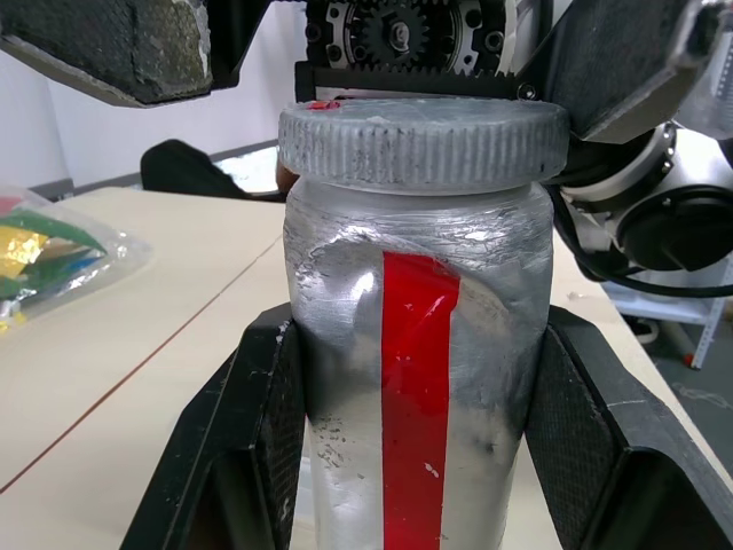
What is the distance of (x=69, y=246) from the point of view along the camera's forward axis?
385 mm

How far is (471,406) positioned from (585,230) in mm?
238

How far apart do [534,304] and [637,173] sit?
19.0 centimetres

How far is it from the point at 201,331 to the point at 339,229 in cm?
32.5

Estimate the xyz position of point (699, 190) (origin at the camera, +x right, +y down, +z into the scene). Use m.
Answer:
(0.163, -0.043, 0.219)

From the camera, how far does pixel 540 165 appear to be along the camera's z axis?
0.07 m

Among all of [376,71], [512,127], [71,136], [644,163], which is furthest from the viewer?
[71,136]

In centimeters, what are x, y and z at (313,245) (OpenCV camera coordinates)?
(-0.9, -0.5, 7.3)

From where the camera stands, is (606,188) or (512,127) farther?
(606,188)

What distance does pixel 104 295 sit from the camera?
41.6 centimetres

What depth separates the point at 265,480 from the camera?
0.06 metres

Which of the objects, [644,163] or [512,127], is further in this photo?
[644,163]

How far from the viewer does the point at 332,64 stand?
108 millimetres

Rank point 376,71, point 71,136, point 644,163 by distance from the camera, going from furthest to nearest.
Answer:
point 71,136, point 644,163, point 376,71

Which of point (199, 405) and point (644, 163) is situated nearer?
point (199, 405)

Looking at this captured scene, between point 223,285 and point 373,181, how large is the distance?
0.40 m

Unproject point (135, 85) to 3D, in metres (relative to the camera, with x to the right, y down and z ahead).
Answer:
(-0.034, -0.028, 0.065)

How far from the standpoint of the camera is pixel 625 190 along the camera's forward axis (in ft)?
0.75

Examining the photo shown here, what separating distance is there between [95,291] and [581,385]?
44.4cm

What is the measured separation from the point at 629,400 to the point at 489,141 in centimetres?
4.1

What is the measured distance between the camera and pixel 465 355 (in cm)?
7.2

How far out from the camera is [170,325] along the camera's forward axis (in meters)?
0.37

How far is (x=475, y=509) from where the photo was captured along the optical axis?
8.6 cm
